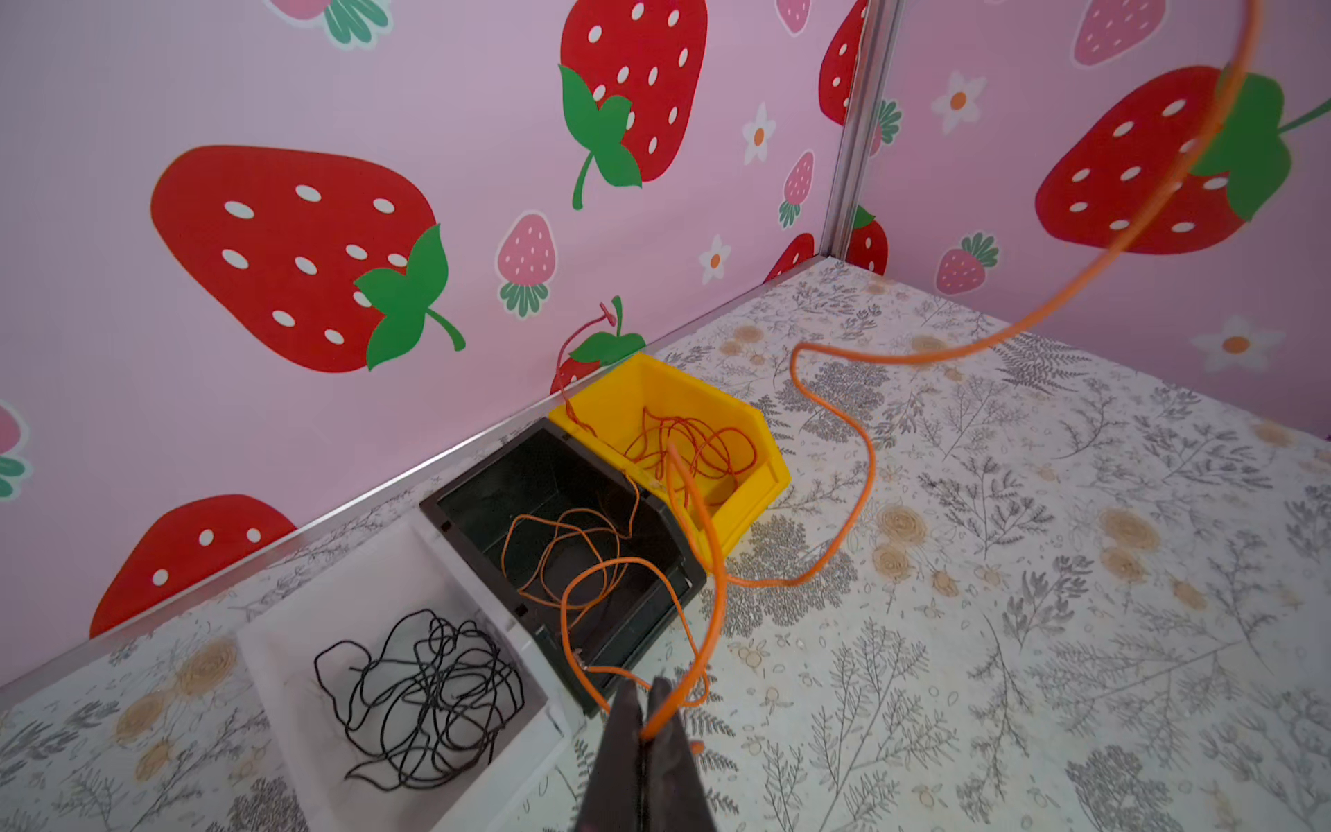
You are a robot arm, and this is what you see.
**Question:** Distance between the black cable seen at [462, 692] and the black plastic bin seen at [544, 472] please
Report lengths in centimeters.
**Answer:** roughly 17.0 centimeters

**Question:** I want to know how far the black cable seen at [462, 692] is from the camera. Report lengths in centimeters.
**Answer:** roughly 32.6 centimeters

